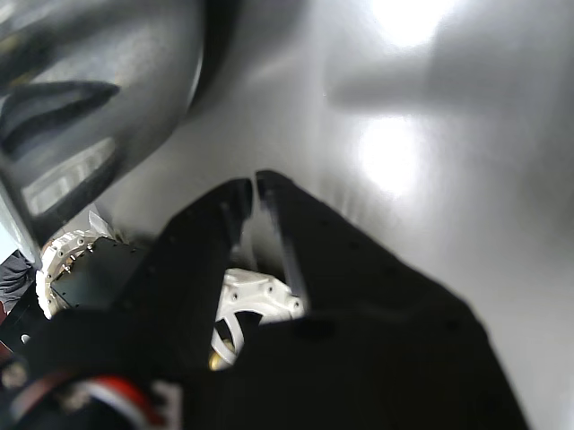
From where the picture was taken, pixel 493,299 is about 136 mm away.
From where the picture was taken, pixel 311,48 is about 123 mm away.
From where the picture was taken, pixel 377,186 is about 144 mm away.
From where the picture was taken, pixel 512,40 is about 80 mm away.
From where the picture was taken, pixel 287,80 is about 138 mm away.
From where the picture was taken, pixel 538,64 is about 79 mm away.
